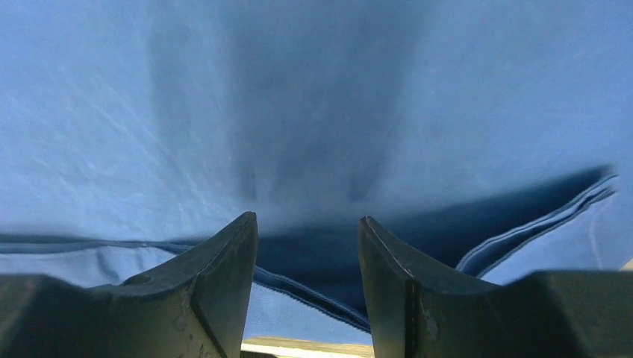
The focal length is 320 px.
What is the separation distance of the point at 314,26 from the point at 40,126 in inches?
4.74

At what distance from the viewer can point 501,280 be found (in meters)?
0.185

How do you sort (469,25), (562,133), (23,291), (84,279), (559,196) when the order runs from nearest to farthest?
1. (23,291)
2. (469,25)
3. (562,133)
4. (559,196)
5. (84,279)

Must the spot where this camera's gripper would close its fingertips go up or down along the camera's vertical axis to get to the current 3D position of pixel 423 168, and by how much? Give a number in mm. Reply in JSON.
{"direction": "up", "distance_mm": 25}

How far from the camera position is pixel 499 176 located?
15.3cm

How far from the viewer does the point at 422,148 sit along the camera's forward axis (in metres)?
0.143

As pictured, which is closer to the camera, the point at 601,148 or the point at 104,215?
the point at 601,148

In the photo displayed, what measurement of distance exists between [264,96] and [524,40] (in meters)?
0.098

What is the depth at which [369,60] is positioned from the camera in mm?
119

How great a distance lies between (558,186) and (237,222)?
155mm

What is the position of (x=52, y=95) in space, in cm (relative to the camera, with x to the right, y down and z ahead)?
(-10.2, -3.5, 12.5)

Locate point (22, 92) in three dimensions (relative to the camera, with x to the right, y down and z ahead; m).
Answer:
(-0.113, -0.035, 0.124)

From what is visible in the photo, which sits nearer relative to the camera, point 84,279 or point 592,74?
point 592,74

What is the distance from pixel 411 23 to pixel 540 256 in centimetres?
14.9

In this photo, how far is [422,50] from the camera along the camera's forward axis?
0.117m

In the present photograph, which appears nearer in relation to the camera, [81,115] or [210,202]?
[81,115]

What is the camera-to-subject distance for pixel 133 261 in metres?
0.181

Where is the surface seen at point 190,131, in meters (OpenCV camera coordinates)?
(-0.052, -0.022, 0.136)

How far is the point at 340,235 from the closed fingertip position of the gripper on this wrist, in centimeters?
3.4

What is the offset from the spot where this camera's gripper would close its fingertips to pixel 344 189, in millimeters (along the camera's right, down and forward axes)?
(18, -15, 7)

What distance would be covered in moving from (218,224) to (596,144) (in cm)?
18.3

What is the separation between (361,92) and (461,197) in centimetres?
7.8

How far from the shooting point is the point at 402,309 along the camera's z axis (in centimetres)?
7.4

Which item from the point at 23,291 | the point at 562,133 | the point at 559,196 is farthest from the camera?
the point at 559,196

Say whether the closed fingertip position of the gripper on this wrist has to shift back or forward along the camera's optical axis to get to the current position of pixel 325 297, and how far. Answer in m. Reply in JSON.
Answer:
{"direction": "forward", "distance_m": 0.047}

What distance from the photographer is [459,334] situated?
0.053 metres

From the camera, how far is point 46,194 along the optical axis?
0.509 feet
